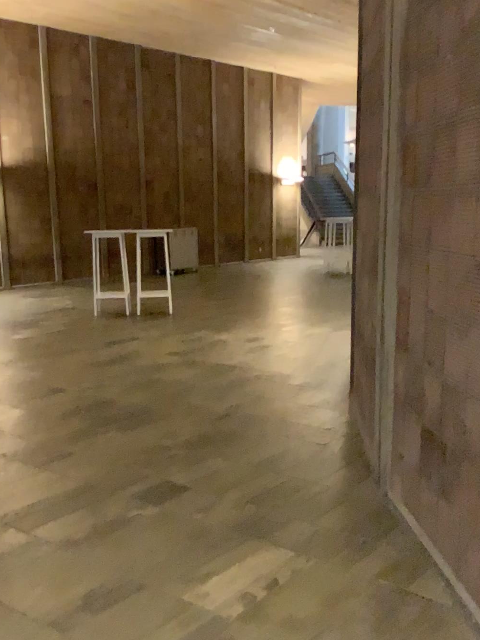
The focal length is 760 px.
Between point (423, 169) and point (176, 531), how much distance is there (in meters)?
1.97

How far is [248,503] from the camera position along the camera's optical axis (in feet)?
12.6

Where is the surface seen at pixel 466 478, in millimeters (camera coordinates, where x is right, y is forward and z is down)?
(842, 2795, 587)

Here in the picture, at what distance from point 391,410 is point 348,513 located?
0.57 m

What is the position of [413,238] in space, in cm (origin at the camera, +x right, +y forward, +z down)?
(78, 348, -37)

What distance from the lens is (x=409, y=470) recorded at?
3.52 meters

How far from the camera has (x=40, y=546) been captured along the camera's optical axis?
3358mm

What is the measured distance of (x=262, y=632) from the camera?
267cm

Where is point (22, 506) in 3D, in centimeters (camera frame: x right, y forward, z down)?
(-111, 380, 95)

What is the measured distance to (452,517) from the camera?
2.92m

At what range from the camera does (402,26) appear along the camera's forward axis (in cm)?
358

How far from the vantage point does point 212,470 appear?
427cm

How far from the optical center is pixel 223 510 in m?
3.74

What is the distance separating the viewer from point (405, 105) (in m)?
3.57
